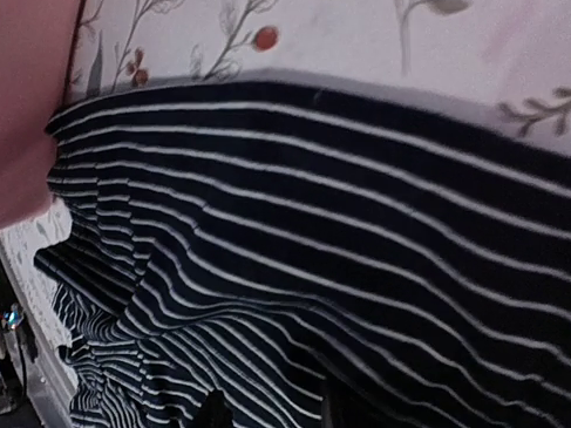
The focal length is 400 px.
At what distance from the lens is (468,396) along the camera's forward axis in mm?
69

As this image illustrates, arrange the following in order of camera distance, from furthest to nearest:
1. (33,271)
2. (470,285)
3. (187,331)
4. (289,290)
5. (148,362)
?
1. (33,271)
2. (148,362)
3. (187,331)
4. (289,290)
5. (470,285)

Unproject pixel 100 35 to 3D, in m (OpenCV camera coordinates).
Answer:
(-0.072, -0.069, 0.133)

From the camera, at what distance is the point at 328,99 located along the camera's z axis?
78mm

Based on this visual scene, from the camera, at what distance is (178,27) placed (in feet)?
0.338

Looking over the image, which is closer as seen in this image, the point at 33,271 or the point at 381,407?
the point at 381,407

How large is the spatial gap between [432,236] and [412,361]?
0.091 ft

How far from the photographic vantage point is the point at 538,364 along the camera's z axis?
0.193ft

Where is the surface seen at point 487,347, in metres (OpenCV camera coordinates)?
(0.037, 0.025, 0.065)

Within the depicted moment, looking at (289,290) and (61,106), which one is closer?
(289,290)

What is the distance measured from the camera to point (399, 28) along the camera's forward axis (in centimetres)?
6.6

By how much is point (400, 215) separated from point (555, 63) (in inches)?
1.54

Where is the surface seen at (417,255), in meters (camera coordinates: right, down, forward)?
(0.025, 0.008, 0.072)

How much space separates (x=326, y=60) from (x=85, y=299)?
0.526 ft

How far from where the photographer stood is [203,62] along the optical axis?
10.0cm

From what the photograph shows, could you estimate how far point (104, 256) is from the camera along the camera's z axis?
0.159 m

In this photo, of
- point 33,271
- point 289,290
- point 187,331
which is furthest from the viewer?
point 33,271

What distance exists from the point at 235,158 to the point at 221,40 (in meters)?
0.031

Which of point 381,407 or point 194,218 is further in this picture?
point 194,218

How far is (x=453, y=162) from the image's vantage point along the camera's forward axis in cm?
6.5

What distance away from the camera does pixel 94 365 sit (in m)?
0.201

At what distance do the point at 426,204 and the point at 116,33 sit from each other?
120 mm

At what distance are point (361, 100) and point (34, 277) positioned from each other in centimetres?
32.4
